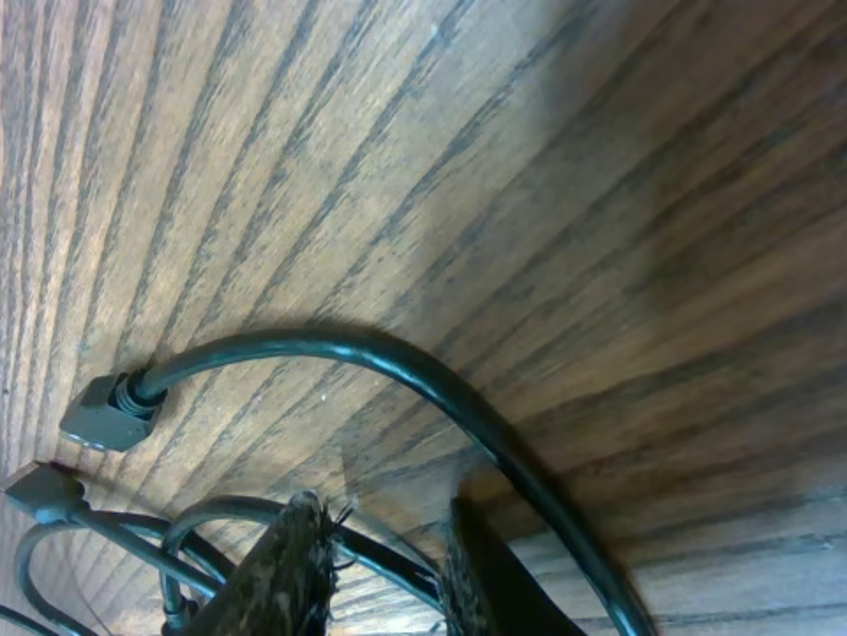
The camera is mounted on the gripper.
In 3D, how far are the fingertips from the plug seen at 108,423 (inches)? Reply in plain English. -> The straight-line distance between the gripper tips and the plug seen at 108,423 is 2.8 in.
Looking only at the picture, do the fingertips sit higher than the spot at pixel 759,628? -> Yes.
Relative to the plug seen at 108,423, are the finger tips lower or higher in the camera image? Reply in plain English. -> In the camera image, the finger tips appear lower than the plug seen at 108,423.
